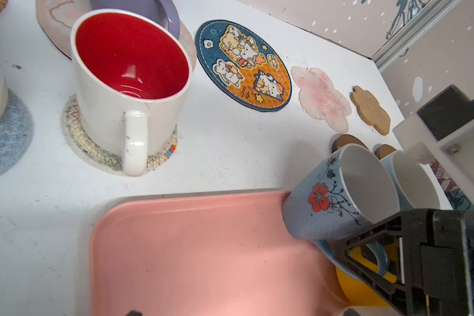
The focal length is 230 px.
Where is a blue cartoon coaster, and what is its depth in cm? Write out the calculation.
Location: (245, 67)
Endpoints: (202, 24), (284, 106)
Apparent span = √((284 − 202)² + (106 − 24)²) = 116 px
True span ≈ 17.8 cm
Distance from the camera = focal length × true span ÷ apparent span = 230 × 17.8 ÷ 116 = 35.3 cm
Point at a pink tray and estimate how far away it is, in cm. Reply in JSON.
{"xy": [233, 289], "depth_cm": 22.5}
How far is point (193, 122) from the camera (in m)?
0.287
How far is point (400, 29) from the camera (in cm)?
67.3
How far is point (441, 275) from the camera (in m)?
0.135
